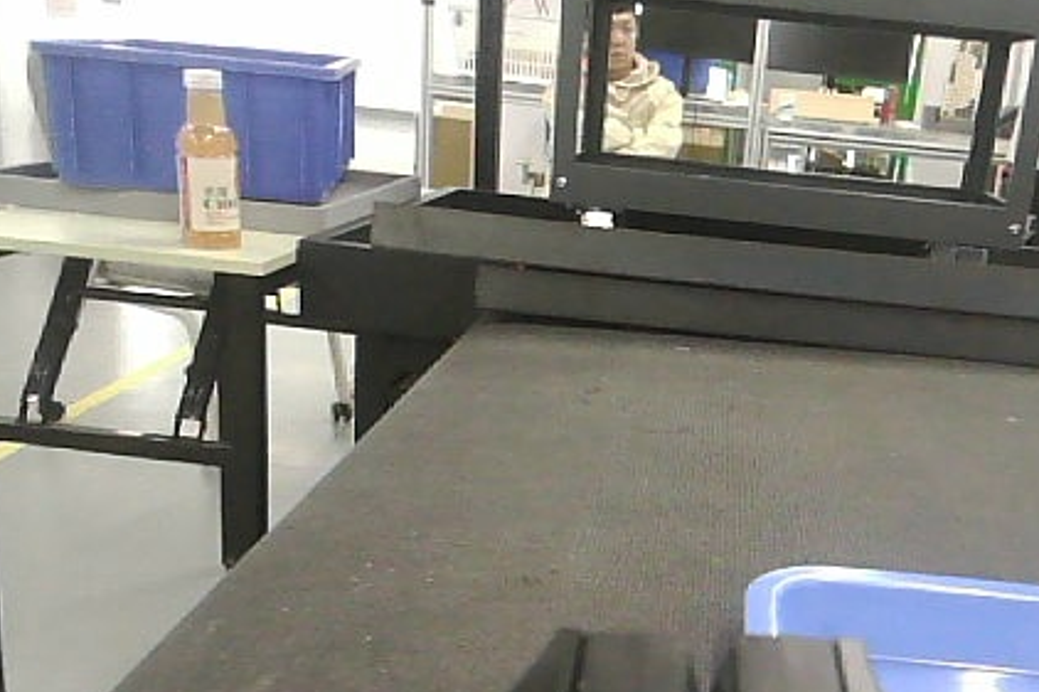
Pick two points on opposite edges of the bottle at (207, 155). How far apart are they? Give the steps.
Actual span ≈ 16.3 cm
Opposite edges: (204, 69), (211, 246)
Span in pixels = √((211 - 204)² + (246 - 69)²) = 177 px
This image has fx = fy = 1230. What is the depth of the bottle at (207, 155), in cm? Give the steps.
Distance from the camera = focal length × actual span / span in pixels = 1230 × 16.3 / 177 = 113.3 cm
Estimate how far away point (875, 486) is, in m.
0.706
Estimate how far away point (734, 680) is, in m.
0.106
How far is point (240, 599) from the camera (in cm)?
49.9
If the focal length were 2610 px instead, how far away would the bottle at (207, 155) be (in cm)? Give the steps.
Distance from the camera = focal length × actual span / span in pixels = 2610 × 16.3 / 177 = 240.4 cm
